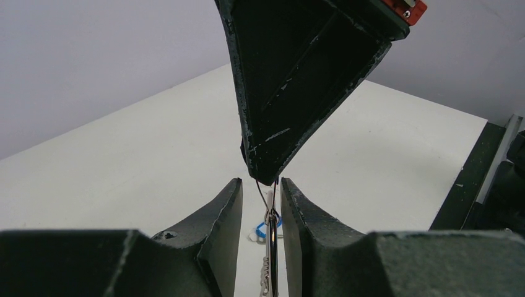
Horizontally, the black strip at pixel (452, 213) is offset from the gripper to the right.
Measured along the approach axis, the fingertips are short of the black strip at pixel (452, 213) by 116 mm.
